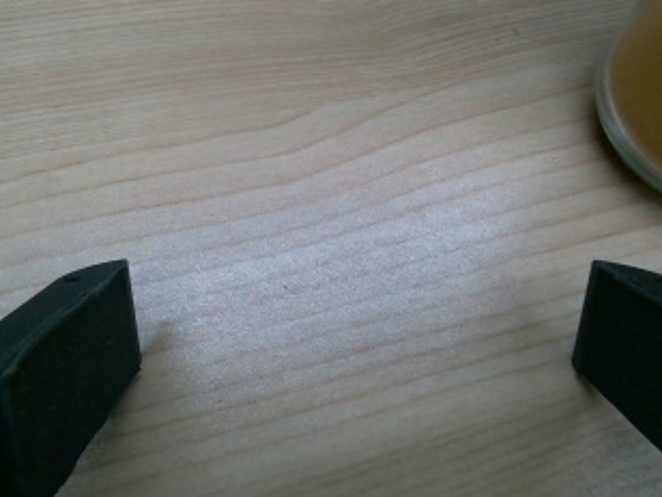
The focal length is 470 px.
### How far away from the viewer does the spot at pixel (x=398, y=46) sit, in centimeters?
Looks like 19.5 cm.

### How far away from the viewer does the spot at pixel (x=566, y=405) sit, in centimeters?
Looks like 13.8 cm.

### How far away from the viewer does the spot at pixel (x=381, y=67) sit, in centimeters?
Looks like 18.9 cm.

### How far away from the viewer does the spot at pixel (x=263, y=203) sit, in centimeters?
Looks like 16.0 cm.

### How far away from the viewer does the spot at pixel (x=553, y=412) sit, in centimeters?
Looks like 13.6 cm.

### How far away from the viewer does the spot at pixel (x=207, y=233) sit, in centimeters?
Looks like 15.4 cm.

